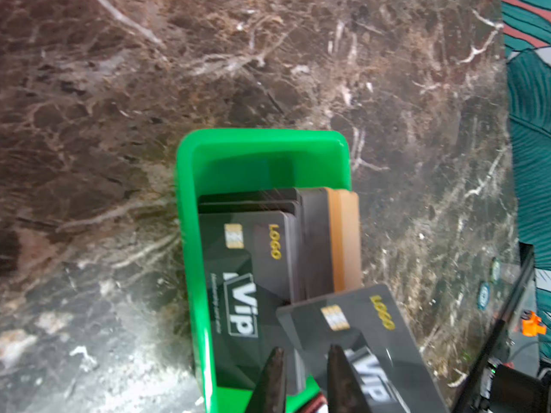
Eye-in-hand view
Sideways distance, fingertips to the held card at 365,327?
0.03 metres right
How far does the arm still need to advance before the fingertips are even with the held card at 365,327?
0.02 metres
